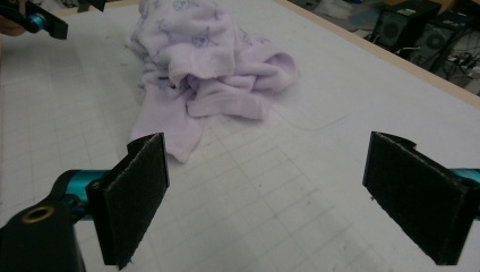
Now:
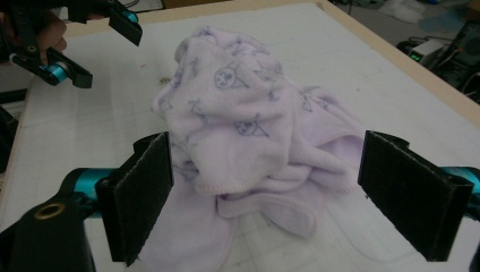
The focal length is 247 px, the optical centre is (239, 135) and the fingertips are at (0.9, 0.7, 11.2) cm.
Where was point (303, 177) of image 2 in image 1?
[251, 83]
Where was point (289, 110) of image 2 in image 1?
[230, 27]
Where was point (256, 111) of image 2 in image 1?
[206, 25]
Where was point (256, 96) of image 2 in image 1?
[205, 14]
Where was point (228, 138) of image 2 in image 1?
[188, 48]
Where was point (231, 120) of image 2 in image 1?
[189, 36]
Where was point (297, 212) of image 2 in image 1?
[247, 99]
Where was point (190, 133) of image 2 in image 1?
[160, 47]
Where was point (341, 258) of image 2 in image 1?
[284, 132]
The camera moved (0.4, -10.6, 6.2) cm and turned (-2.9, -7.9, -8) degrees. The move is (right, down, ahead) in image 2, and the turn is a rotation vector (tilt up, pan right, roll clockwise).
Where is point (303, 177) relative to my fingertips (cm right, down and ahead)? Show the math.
Same point in image 1: (251, 83)
Lens distortion: small
Without the rotation = (251, 83) rotated by (2.9, 7.9, 8) degrees = (294, 73)
Disparity in y = 73 - 177 = -104 px
Pixels from centre = 73 - 135 = -62 px
Depth = (focal length * move down - pixels from centre * move ahead) / disparity = (247 * (-10.6) - (-62) * 6.2) / (-104) = (-2618.2 - (-384.4)) / (-104) = -2233.8 / (-104) = 21.5 cm
Right of the camera = (x - centre x) * depth / focal length = (303 - 239) * 21.5 / 247 = 5.6 cm
Down from the camera = (y - centre y) * depth / focal length = (177 - 135) * 21.5 / 247 = 3.7 cm
Offset = (right, down, depth) - fingertips = (5.6, 3.7, 21.5) - (0.9, 0.7, 11.2) = (4.7, 3.0, 10.3) cm
Between the fingers? no
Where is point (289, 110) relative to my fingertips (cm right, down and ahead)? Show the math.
Same point in image 1: (230, 27)
Lens distortion: small
Without the rotation = (230, 27) rotated by (2.9, 7.9, 8) degrees = (281, 13)
Disparity in y = 13 - 110 = -97 px
Pixels from centre = 13 - 135 = -122 px
Depth = (focal length * move down - pixels from centre * move ahead) / disparity = (247 * (-10.6) - (-122) * 6.2) / (-97) = (-2618.2 - (-756.4)) / (-97) = -1861.8 / (-97) = 19.2 cm
Right of the camera = (x - centre x) * depth / focal length = (289 - 239) * 19.2 / 247 = 3.9 cm
Down from the camera = (y - centre y) * depth / focal length = (110 - 135) * 19.2 / 247 = -1.9 cm
Offset = (right, down, depth) - fingertips = (3.9, -1.9, 19.2) - (0.9, 0.7, 11.2) = (3.0, -2.6, 8.0) cm
Between the fingers? no
